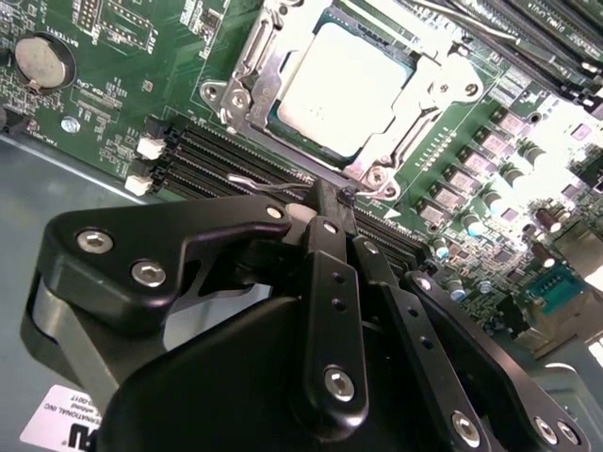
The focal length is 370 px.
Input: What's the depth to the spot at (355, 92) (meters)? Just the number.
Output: 0.149
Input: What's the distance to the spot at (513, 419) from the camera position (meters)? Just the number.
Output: 0.080
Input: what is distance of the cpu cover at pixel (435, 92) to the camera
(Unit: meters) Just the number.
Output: 0.150
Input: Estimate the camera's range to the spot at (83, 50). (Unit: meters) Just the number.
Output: 0.154
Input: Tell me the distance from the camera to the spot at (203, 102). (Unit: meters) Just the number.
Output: 0.163
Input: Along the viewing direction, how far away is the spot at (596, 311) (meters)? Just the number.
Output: 0.182
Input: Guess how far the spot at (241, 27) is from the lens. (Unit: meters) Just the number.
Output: 0.146
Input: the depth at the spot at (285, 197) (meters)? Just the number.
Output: 0.182
